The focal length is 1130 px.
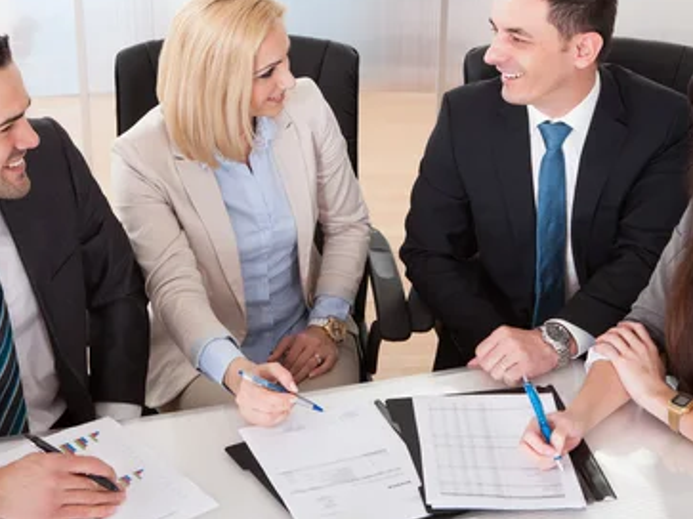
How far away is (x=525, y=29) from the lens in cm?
245

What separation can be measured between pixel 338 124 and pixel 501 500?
1.33m

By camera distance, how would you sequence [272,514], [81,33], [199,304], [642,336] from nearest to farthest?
1. [272,514]
2. [642,336]
3. [199,304]
4. [81,33]

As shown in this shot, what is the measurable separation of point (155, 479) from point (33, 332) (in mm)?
595

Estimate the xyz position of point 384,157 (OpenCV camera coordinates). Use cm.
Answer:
(17, -46, 503)

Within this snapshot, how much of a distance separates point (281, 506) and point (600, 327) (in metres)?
0.90

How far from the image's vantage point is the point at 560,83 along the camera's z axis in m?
2.44

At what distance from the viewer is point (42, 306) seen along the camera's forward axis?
2.03 metres

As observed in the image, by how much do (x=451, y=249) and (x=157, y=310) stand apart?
702mm

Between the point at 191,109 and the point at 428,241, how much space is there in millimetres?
634

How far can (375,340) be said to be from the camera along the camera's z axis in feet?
8.04

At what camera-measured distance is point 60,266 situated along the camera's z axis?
2.06 metres

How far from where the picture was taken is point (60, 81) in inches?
186

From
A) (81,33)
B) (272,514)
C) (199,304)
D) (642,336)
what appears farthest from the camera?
(81,33)

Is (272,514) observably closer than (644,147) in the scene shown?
Yes

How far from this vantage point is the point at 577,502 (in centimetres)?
159

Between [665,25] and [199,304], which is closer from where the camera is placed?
[199,304]

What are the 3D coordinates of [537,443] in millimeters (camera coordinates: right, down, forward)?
(284, 274, 1686)

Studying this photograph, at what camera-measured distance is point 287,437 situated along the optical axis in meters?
1.74

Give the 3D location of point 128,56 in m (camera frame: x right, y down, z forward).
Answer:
(-0.51, -0.47, 2.60)

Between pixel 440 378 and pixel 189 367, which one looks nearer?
pixel 440 378

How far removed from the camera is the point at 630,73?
257 cm

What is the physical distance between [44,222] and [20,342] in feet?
0.76
